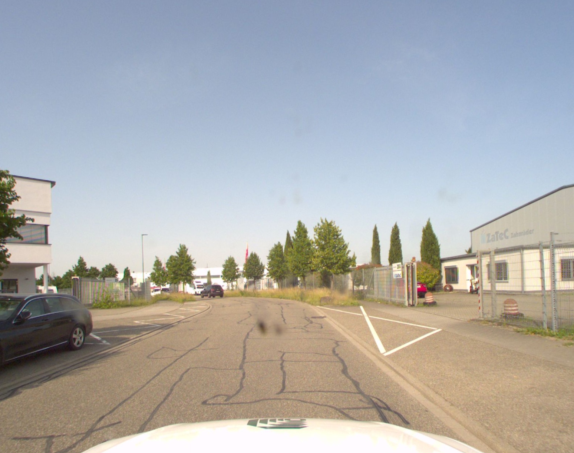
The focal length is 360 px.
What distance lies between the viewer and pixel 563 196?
118 ft

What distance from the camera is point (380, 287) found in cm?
2179

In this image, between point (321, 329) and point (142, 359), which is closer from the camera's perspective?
point (142, 359)

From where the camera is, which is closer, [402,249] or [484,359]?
[484,359]

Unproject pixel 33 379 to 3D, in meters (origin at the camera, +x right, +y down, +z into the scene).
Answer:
(-4.55, 2.69, 5.94)

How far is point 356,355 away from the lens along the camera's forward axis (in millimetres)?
7212

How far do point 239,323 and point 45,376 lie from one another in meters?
7.37

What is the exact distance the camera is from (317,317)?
1503cm

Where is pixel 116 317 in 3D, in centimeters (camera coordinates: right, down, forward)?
(-833, 441, 1678)

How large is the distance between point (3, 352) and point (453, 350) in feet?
28.0

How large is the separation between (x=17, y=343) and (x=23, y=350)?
23 cm

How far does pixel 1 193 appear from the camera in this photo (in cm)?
922

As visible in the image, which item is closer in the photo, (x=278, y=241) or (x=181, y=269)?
(x=181, y=269)

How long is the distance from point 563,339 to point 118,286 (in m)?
29.7

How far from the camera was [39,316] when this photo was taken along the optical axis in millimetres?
7208

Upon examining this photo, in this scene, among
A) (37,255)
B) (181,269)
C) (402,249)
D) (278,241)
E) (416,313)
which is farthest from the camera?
(402,249)

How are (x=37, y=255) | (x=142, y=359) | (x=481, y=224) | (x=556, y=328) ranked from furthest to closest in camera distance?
(x=481, y=224), (x=37, y=255), (x=556, y=328), (x=142, y=359)

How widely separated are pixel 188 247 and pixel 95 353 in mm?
29929

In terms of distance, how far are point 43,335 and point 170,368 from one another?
328cm

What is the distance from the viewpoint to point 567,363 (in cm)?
560

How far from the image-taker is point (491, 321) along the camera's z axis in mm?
10352

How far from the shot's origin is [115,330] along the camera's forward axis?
12.2 m

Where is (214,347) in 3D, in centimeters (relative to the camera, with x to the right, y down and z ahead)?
(-176, 287, 827)
